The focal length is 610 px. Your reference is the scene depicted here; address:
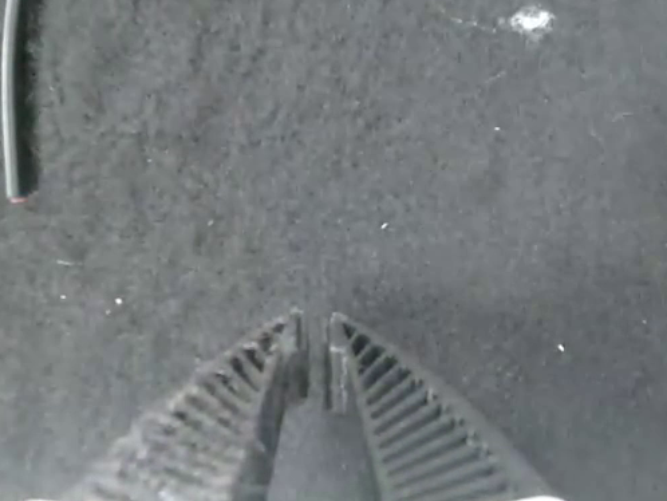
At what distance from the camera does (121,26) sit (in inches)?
5.41

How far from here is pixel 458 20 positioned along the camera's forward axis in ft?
0.444

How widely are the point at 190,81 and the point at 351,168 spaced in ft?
0.134

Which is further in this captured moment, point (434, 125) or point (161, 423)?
point (434, 125)

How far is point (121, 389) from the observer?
0.134 m

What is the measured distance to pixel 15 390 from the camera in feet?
0.442

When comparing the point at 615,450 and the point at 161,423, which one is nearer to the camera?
the point at 161,423

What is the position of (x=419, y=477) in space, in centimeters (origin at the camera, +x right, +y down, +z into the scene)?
(1.2, 3.2, 8.6)

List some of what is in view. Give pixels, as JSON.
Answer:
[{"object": "loose black cord", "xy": [10, 67]}]

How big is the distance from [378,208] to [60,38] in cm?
8.0

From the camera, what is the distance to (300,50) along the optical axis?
0.136m

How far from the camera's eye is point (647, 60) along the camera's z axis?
0.134m

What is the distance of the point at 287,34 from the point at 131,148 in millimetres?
43

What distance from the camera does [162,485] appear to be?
83 millimetres

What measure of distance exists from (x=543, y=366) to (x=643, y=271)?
0.030m

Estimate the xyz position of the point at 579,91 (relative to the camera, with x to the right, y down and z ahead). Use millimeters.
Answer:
(55, -35, 134)

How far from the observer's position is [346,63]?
0.136 m
